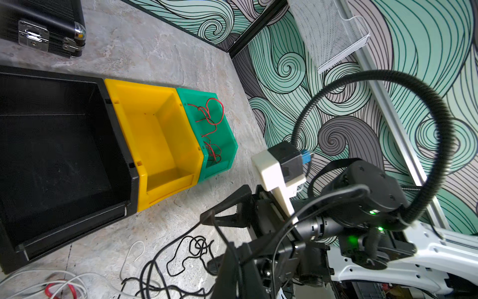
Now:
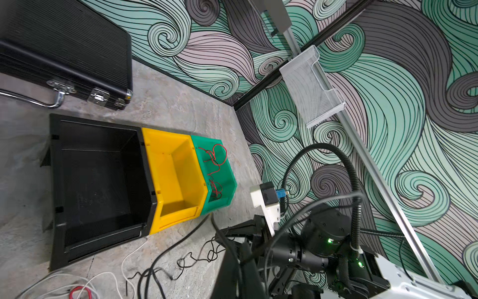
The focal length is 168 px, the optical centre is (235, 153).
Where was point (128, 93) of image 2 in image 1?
[77, 29]
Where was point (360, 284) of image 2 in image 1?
[382, 252]
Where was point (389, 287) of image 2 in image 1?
[415, 252]
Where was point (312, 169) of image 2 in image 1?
[320, 123]
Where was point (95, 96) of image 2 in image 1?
[28, 34]
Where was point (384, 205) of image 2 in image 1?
[399, 158]
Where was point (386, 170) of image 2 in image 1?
[407, 118]
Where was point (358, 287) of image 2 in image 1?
[380, 257]
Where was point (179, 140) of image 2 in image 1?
[161, 95]
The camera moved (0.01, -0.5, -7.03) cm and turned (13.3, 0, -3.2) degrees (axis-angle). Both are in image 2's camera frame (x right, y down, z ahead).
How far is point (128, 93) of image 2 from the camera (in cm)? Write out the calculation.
In image 1: (77, 29)
Lens distortion: small, but non-square pixels can throw off triangulation
Depth ≈ 34.9 cm
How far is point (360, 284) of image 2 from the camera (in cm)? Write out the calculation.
In image 1: (382, 252)
Lens distortion: small, but non-square pixels can throw off triangulation
Depth ≈ 26.5 cm
